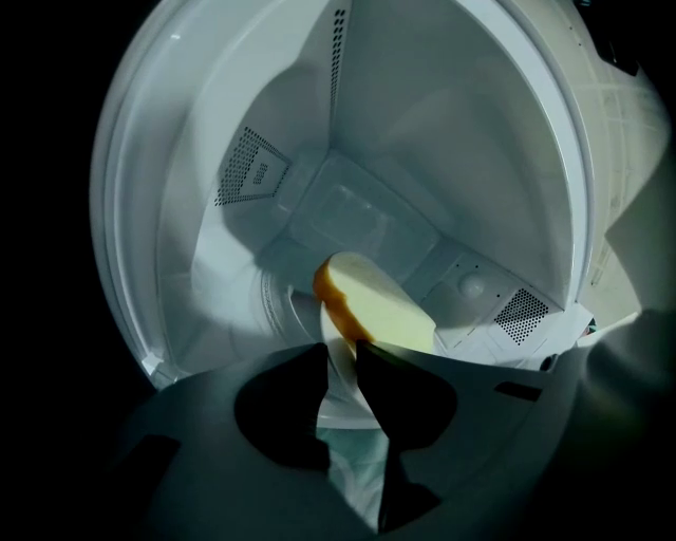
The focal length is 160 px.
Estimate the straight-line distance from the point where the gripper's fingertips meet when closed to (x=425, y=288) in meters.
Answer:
0.236

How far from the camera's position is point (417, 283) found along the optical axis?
310mm

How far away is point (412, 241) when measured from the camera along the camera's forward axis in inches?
12.17

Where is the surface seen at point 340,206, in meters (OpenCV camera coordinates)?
(0.001, -0.112, 0.276)

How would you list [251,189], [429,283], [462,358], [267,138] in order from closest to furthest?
1. [267,138]
2. [251,189]
3. [462,358]
4. [429,283]

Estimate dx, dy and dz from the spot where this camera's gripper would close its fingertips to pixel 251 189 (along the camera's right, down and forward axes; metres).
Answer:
(-0.090, -0.127, 0.020)

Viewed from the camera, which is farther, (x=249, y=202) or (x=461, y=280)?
(x=461, y=280)

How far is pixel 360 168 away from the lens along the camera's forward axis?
23.8 centimetres

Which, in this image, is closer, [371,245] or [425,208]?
[425,208]

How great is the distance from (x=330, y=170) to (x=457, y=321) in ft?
1.025

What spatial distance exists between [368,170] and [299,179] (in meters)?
0.111

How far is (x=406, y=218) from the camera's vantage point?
0.285 metres

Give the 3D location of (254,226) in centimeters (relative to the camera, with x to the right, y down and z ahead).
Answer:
(-9.8, -4.8, 16.7)

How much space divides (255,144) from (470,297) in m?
0.303

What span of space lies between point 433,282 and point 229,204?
0.322 meters

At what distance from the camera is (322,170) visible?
243mm

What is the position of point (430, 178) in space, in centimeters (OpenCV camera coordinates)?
(11.0, -11.0, 16.5)

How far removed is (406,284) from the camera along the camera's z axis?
340 millimetres

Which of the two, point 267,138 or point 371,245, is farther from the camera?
point 371,245

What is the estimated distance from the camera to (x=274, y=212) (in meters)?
0.219

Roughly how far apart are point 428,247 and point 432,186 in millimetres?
162

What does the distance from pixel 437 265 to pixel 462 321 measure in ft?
0.405

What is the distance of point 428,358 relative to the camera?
61mm

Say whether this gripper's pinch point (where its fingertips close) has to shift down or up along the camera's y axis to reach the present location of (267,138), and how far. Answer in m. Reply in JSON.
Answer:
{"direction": "up", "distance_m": 0.150}

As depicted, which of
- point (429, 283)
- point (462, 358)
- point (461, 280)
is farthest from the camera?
point (429, 283)

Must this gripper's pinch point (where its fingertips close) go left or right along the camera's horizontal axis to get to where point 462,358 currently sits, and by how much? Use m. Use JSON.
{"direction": "right", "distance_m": 0.156}

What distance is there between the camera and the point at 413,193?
230mm
